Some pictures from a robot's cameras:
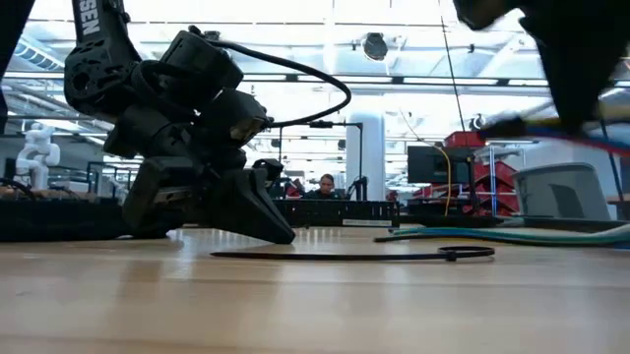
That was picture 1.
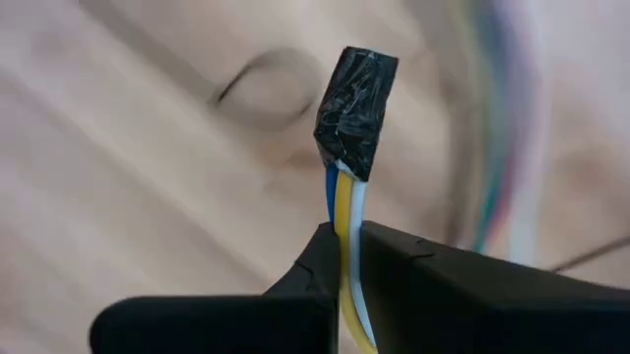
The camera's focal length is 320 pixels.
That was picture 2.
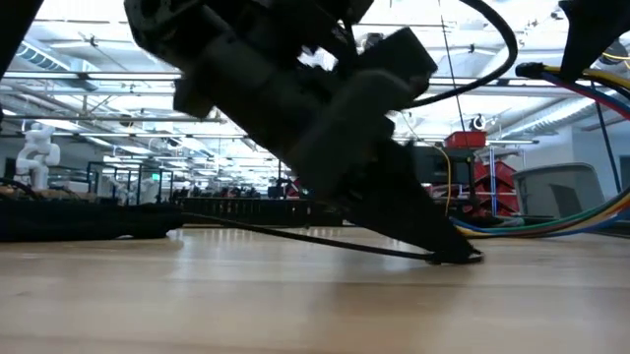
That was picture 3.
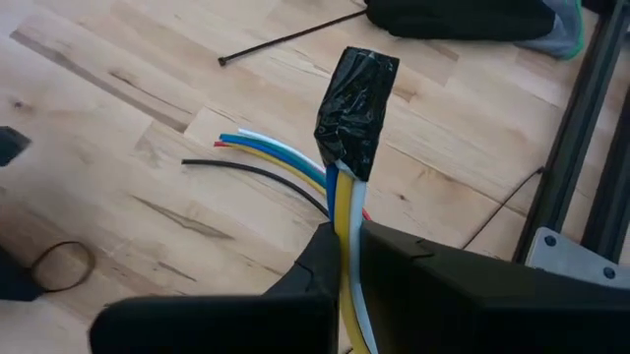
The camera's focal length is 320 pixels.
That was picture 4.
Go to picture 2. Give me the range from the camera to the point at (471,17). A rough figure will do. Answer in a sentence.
The estimated depth of the point at (471,17) from the camera is 8 inches.
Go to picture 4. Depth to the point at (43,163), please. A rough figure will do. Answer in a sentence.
The z-distance from the camera to the point at (43,163) is 11 inches.
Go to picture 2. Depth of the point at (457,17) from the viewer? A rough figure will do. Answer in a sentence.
The range from the camera to the point at (457,17) is 7 inches.
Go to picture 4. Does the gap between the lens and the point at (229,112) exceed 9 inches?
yes
